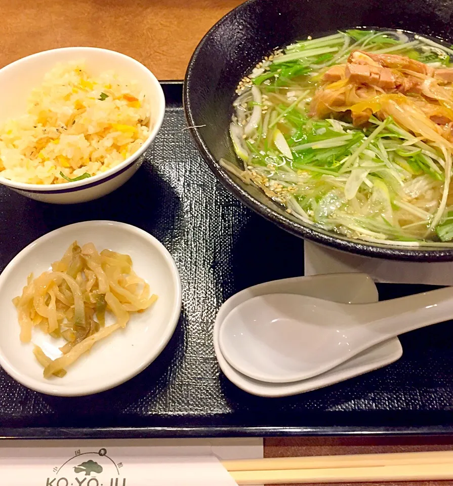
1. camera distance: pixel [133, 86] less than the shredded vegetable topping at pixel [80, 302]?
No.
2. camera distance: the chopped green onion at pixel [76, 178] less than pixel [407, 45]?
Yes.
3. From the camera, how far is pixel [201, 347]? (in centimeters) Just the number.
35.9
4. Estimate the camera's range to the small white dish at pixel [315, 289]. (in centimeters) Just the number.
36.3
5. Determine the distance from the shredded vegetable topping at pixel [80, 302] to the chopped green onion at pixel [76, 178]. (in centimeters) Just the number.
8.5
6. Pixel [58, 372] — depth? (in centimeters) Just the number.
33.5
